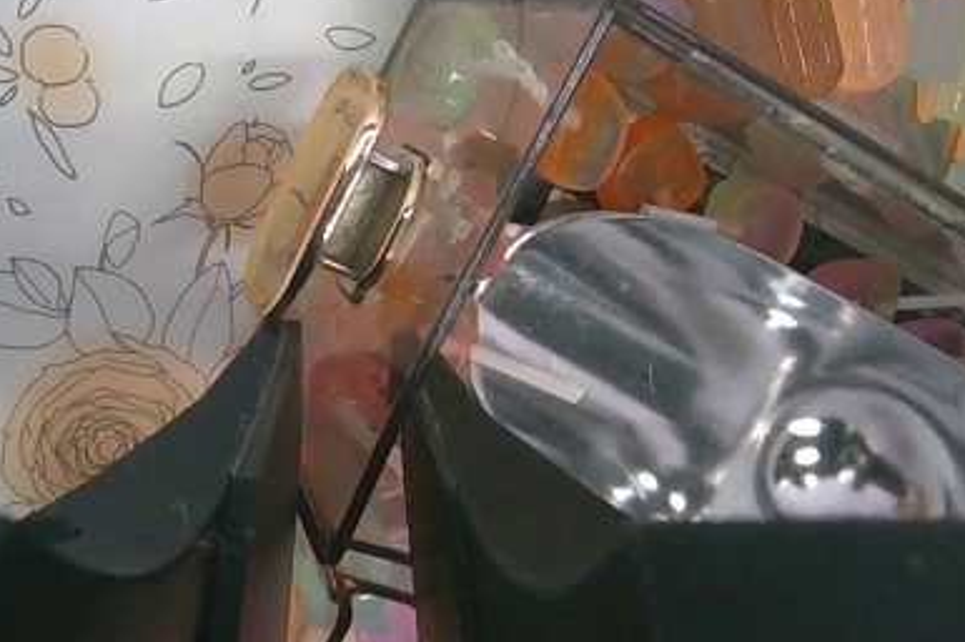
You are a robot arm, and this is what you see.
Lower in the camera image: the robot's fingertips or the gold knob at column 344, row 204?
The robot's fingertips
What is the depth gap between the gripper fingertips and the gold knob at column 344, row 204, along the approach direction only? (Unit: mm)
13 mm
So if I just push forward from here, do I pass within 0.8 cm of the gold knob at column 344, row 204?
No
